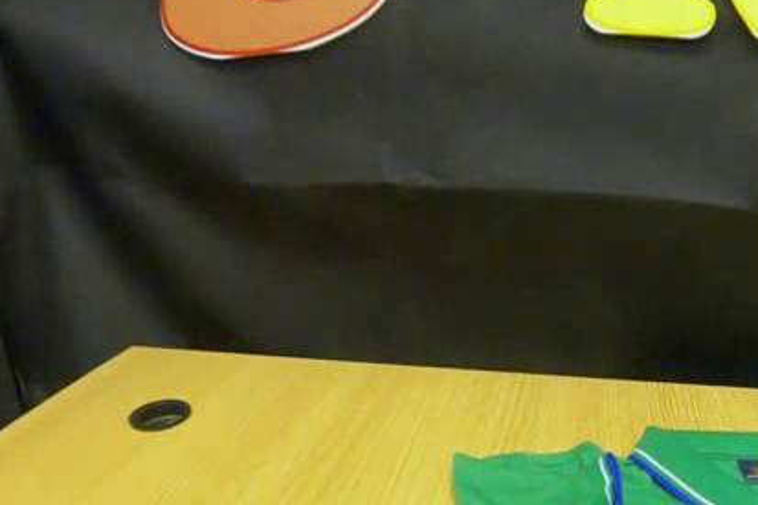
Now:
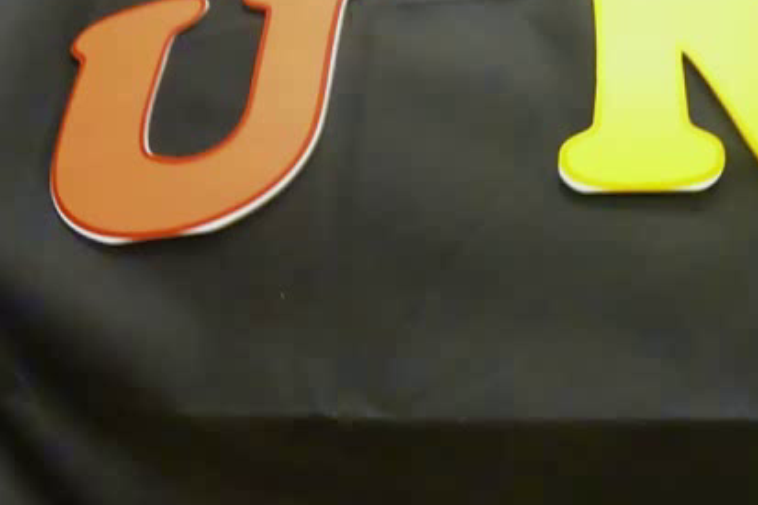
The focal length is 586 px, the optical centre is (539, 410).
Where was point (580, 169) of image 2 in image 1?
[600, 16]
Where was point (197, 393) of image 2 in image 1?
[281, 173]
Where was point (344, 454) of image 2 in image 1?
[400, 216]
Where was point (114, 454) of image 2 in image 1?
[199, 229]
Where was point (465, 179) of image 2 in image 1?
[511, 17]
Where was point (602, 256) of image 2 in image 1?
[613, 77]
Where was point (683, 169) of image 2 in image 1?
[682, 22]
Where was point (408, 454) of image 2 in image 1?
[451, 216]
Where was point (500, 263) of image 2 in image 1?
[534, 78]
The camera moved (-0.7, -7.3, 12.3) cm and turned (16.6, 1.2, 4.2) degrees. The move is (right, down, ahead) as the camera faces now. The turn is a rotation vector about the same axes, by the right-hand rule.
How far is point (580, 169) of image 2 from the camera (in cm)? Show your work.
Same point in image 1: (600, 16)
Lens distortion: too large to triangulate
Depth: about 35.6 cm
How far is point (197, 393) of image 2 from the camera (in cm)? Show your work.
Same point in image 1: (281, 173)
Lens distortion: too large to triangulate
Depth: about 37.9 cm
